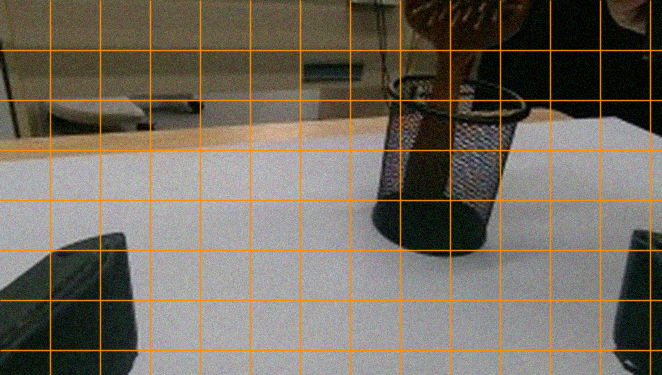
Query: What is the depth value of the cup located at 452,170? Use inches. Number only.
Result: 12.5
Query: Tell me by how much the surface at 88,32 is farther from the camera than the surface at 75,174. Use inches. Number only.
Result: 35.9
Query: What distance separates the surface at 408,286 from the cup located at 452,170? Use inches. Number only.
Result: 3.0
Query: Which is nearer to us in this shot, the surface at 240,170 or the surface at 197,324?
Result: surface at 197,324
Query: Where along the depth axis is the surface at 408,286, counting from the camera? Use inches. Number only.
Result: 12.2
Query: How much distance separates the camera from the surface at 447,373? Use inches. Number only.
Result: 9.8
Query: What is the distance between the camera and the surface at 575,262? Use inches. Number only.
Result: 14.0
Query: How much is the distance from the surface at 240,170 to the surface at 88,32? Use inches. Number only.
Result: 42.7
